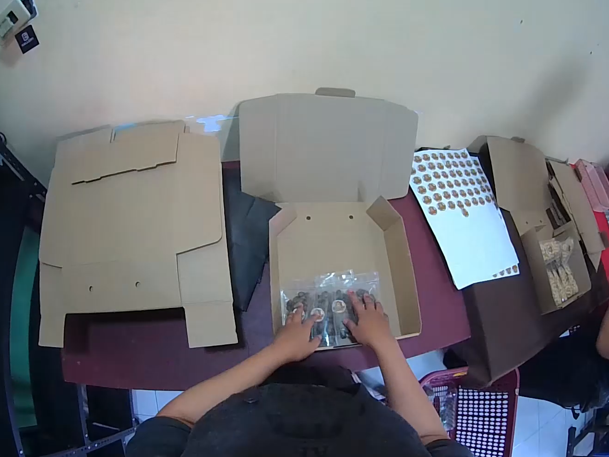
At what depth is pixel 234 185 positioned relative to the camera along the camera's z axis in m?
0.728

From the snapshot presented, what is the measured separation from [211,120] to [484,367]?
3.453 feet

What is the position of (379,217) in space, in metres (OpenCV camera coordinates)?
(0.205, -0.031, 0.758)

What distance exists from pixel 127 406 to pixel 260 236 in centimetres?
112.8

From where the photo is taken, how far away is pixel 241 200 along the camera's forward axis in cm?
74.2

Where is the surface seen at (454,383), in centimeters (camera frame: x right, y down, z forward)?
(60.2, 62.4, 89.5)

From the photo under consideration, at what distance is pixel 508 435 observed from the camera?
54.2 centimetres

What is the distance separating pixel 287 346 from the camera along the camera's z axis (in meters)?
0.481

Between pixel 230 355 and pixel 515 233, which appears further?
pixel 515 233

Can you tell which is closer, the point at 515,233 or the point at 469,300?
the point at 469,300

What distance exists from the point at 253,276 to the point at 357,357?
332mm

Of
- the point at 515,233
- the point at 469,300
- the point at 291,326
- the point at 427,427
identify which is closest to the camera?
the point at 427,427

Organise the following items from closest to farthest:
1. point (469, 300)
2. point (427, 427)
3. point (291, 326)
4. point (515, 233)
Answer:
point (427, 427) → point (291, 326) → point (469, 300) → point (515, 233)

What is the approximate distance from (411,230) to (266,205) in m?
0.422

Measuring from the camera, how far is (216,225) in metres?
0.547

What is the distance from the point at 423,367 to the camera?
1.316m

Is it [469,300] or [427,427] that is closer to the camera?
[427,427]

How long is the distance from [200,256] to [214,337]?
15.7 centimetres

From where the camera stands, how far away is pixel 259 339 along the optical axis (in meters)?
0.627

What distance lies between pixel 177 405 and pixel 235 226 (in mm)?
460

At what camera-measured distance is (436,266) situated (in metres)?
0.721

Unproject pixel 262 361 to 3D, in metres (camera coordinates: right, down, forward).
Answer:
(-0.075, 0.229, 0.449)

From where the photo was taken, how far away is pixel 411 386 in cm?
42.8
